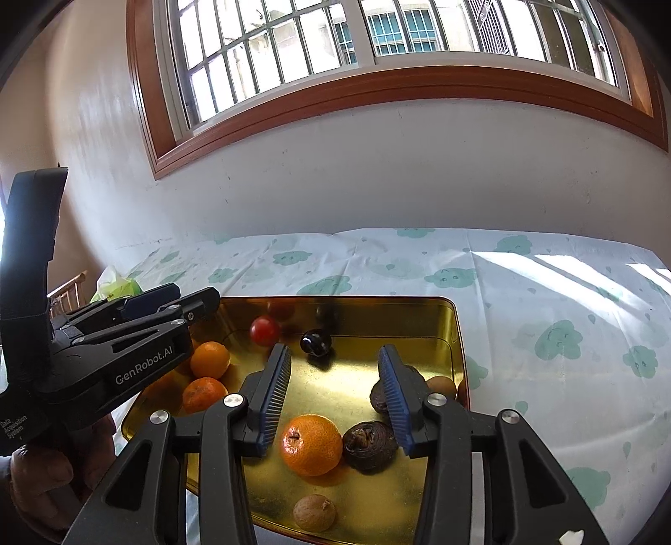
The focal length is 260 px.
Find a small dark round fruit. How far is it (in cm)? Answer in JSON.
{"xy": [315, 341], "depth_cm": 21.9}
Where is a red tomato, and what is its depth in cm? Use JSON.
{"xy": [264, 332], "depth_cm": 23.8}
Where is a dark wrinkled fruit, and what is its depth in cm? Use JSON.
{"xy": [369, 443], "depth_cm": 13.6}
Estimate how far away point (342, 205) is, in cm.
55.5
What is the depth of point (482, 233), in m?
0.344
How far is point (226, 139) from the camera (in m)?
0.541
